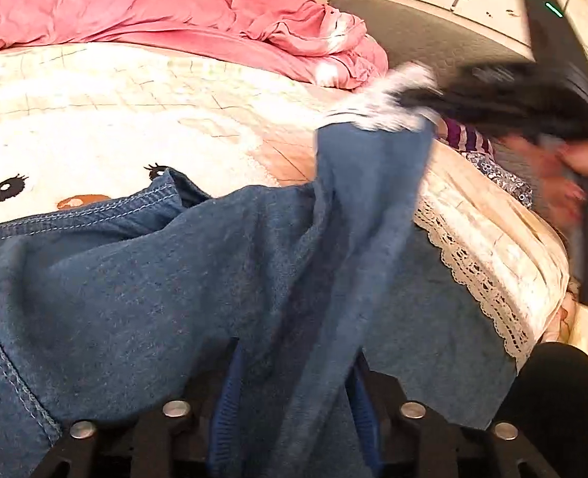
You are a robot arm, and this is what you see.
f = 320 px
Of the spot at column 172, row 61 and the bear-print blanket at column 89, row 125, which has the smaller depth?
the bear-print blanket at column 89, row 125

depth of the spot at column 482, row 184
74.2 centimetres

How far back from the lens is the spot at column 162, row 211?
13.3 centimetres

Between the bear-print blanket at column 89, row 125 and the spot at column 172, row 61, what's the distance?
29.0 centimetres

